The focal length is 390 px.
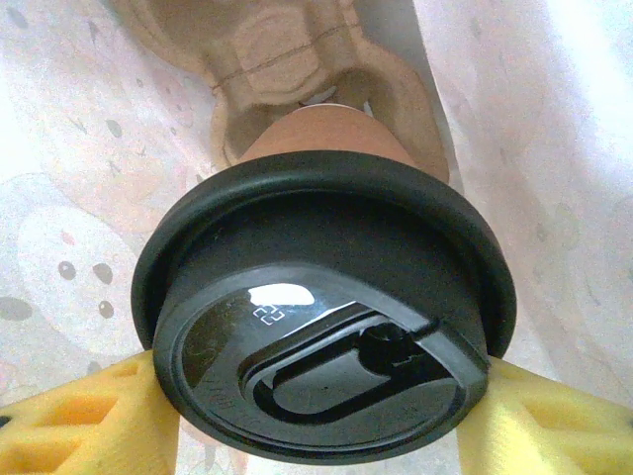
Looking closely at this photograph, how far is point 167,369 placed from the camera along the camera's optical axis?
0.082 meters

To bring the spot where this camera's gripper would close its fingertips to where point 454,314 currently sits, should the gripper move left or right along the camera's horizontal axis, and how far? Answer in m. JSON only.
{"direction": "right", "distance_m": 0.025}

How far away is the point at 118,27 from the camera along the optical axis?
0.665 feet

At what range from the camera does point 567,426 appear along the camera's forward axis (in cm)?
7.1

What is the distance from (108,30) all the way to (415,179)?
0.677 ft

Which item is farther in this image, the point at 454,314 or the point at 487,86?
the point at 487,86

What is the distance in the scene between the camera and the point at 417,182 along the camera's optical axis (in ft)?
0.260

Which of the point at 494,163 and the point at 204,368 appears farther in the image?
the point at 494,163

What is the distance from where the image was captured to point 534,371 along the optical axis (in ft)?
0.846

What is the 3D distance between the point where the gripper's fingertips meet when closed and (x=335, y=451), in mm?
22

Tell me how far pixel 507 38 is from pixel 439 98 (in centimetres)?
4.0

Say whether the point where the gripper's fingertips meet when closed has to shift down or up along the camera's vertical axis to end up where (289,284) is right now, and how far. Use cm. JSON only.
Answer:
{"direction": "up", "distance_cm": 2.5}

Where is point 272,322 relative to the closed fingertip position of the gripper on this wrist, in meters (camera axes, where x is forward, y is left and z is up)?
(-0.017, 0.010, 0.017)

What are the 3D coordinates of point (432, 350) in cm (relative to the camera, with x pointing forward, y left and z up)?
(7.2, -2.2, -2.1)

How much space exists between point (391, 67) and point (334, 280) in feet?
0.488

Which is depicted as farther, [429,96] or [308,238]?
[429,96]

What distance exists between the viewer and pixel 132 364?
0.275ft

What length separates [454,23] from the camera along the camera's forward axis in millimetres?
181

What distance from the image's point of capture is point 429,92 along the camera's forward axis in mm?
203

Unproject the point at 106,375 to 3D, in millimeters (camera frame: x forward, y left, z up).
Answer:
(79, 43, -28)

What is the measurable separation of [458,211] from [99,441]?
7.6 centimetres

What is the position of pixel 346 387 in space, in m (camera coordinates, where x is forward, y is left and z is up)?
(0.086, -0.007, -0.033)

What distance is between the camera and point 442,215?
80mm

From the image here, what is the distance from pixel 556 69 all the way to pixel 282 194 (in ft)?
0.586
